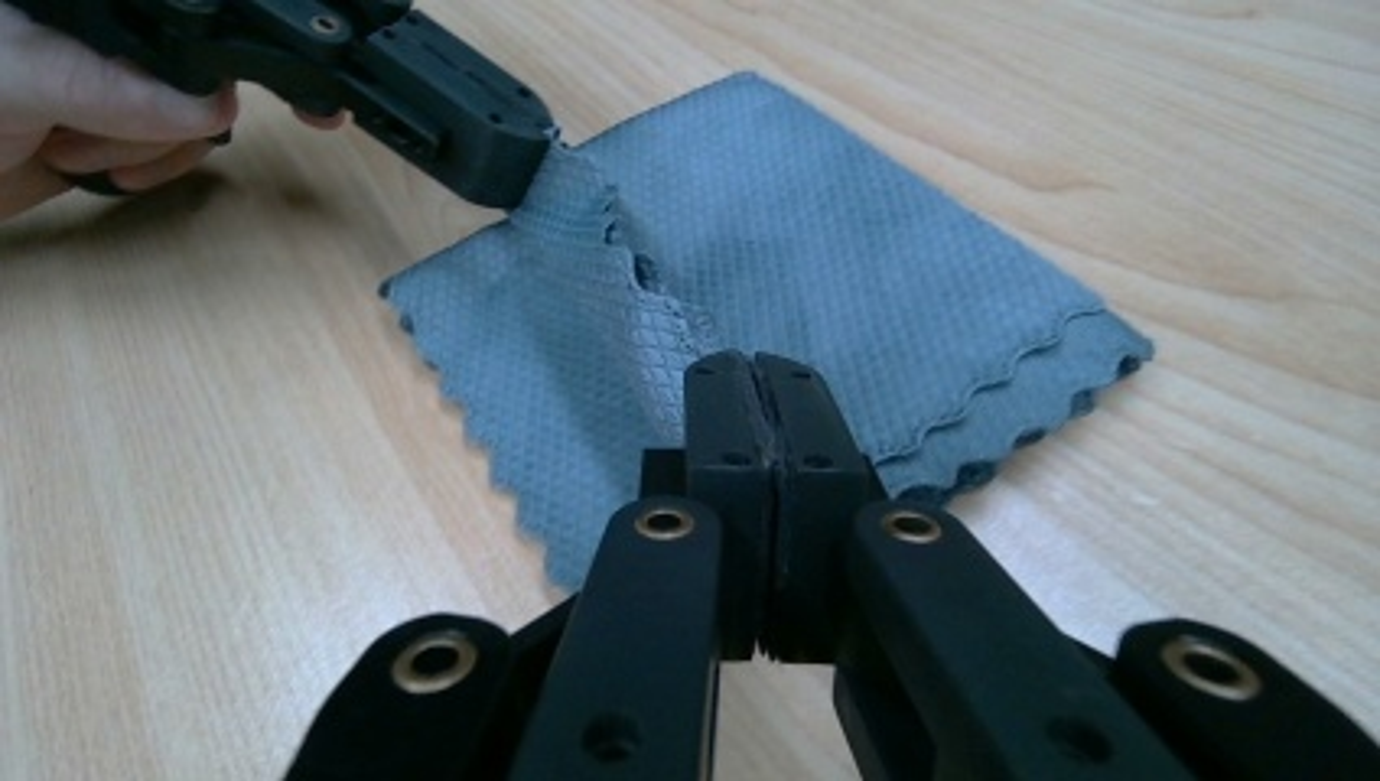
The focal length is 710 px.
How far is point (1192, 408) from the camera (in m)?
0.138
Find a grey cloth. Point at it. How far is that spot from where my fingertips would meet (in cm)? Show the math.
Where the fingertips would meet: pixel (744, 431), depth ≈ 11.2 cm
Grey cloth: pixel (727, 229), depth ≈ 16.9 cm
Ahead = object depth − fingertip depth = 16.9 − 11.2 = 5.7 cm
Right of the fingertips ≈ 0.0 cm
Down from the fingertips ≈ -4.5 cm
Distance = √(ahead² + right² + down²) = √(5.7² + 0.0² + (-4.5)²) = 7.3 cm
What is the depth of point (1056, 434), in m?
0.133
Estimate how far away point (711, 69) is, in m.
0.231
